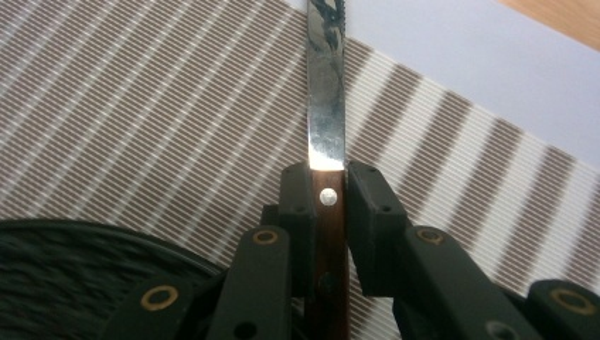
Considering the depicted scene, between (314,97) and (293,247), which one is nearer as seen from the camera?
(293,247)

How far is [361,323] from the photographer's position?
0.305ft

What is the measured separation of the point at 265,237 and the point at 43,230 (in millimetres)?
64

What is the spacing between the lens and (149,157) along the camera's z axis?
11.3cm

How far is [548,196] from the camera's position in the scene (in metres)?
0.117

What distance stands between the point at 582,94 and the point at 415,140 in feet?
0.248

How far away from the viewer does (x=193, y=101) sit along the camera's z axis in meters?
0.118

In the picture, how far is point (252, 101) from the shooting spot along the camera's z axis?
0.119 m

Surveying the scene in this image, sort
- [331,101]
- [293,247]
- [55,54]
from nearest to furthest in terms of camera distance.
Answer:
[293,247]
[331,101]
[55,54]

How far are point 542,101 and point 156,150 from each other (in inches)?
6.08

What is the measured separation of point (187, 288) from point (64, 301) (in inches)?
2.15

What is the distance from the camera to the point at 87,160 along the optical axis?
0.112m

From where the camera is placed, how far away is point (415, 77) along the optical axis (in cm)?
12.4

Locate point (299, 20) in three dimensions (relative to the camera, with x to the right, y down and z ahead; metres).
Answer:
(0.000, -0.061, 0.126)

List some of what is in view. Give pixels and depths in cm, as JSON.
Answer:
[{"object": "knife", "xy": [326, 106], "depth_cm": 9.7}, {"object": "striped placemat", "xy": [143, 119], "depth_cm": 11.5}]

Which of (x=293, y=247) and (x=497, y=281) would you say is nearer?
(x=293, y=247)

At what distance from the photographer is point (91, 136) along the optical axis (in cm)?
11.3

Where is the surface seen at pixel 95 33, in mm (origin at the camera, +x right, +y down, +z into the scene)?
(-81, -54, 121)
